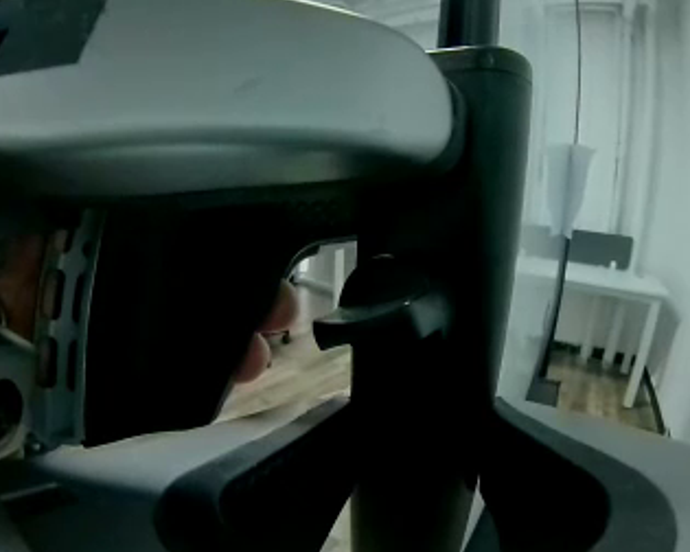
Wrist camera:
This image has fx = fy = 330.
Q1. Let me know the depth of the surface at column 638, row 410. Give it in m.
A1. 1.44 m

Q2. Please verify whether the lens is less than 0.7 m from the surface at column 662, row 38. Yes or no?
A2. No

Q3. distance camera the surface at column 671, row 1
Give it in m.
A3. 1.21 m

Q4. Estimate how far from the lens the surface at column 585, row 380 is. Give it in m.
A4. 1.83 m

Q5. Which is farther away in this picture, the surface at column 592, row 331 or the surface at column 662, row 323?
A5. The surface at column 592, row 331

Q6. How far from the camera would you say the surface at column 320, row 373 is? Give it in m.
A6. 2.14 m

Q7. What is the direct line distance between the surface at column 662, row 323 and the surface at column 592, row 331? Give it in m.
A7. 0.56 m

